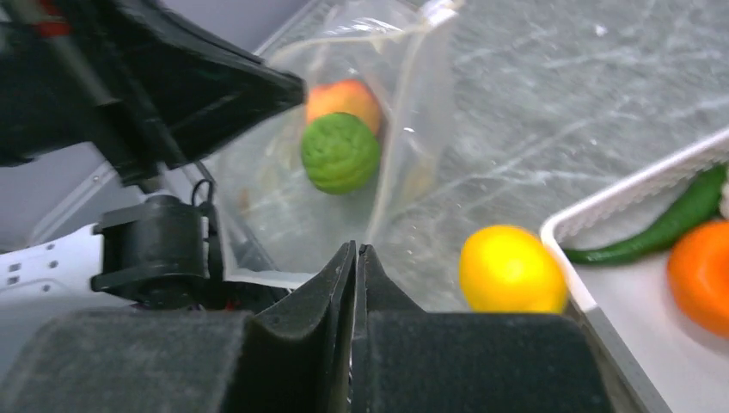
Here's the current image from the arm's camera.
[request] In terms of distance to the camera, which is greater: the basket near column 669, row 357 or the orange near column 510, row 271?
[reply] the basket
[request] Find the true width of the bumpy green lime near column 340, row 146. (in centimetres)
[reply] 6.9 cm
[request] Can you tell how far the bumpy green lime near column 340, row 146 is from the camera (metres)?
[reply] 0.325 m
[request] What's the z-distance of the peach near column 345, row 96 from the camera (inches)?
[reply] 14.7 in
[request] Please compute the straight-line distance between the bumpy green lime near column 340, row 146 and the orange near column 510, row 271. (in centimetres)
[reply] 17.5 cm
